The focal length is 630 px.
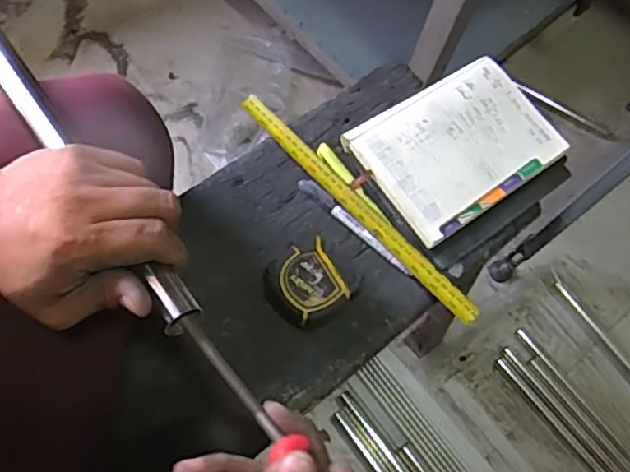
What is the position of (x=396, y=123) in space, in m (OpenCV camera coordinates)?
(0.087, -0.119, 0.669)

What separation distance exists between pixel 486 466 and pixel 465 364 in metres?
0.156

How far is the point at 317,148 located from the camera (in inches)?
26.41

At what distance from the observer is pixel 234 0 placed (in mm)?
1189

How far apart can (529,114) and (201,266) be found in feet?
1.283

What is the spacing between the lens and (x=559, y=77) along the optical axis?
1.200 m

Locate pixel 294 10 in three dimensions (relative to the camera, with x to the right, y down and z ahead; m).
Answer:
(-0.034, -0.378, 1.054)

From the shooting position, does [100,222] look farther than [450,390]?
No

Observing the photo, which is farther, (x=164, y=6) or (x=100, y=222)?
(x=164, y=6)

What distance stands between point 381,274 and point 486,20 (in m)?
0.640

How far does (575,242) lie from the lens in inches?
43.08

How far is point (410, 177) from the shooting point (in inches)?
25.63

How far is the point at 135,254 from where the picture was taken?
1.201ft

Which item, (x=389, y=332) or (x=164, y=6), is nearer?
(x=389, y=332)

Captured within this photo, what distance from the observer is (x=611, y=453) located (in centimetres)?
98.0

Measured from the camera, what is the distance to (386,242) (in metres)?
0.642

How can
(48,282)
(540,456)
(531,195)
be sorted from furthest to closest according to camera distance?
(540,456)
(531,195)
(48,282)

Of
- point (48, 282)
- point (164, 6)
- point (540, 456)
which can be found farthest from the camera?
point (164, 6)

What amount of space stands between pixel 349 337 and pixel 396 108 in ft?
0.836

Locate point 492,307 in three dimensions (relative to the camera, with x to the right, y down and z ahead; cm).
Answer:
(29.6, 11.9, 105.3)

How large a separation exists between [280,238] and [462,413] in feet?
1.682

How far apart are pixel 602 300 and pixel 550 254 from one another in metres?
0.115

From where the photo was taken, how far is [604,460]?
973 mm
